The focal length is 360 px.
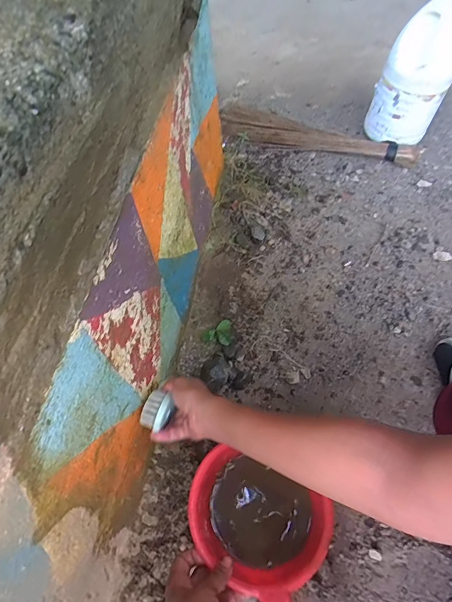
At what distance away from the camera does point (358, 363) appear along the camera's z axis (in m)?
0.66

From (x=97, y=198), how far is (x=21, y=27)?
0.413 feet

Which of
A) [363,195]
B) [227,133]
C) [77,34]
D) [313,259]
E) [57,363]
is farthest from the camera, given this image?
[227,133]

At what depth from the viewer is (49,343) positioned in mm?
297

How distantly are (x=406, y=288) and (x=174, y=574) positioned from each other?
24.49 inches

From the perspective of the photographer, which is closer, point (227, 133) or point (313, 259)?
point (313, 259)

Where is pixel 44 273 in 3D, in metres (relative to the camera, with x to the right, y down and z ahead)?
(-0.127, -0.019, 0.256)

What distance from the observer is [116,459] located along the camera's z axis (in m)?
0.45

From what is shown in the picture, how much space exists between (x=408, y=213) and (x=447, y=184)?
5.79 inches

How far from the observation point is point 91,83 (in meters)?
0.27

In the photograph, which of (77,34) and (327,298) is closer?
(77,34)

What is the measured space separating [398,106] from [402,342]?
583mm

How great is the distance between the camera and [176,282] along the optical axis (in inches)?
23.98

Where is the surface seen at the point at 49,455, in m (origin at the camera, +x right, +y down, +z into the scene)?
(-0.151, 0.132, 0.312)

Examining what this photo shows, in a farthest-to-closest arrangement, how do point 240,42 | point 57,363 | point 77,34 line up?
1. point 240,42
2. point 57,363
3. point 77,34

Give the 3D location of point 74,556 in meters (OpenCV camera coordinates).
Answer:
(-0.157, 0.264, 0.376)

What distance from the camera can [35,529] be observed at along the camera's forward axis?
30.5cm

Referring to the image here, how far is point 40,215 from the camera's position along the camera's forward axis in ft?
0.76

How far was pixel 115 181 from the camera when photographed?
37.0cm

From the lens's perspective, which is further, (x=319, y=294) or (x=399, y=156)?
(x=399, y=156)

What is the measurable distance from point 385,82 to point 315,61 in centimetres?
36.7

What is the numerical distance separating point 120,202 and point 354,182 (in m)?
0.70

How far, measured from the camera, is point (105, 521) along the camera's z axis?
1.455ft
